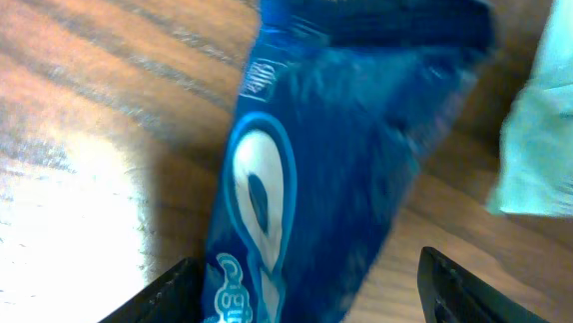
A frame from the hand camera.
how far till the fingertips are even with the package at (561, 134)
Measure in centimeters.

1.7 cm

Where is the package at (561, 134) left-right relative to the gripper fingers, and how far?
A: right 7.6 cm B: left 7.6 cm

A

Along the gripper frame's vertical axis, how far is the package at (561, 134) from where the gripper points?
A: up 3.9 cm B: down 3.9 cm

A

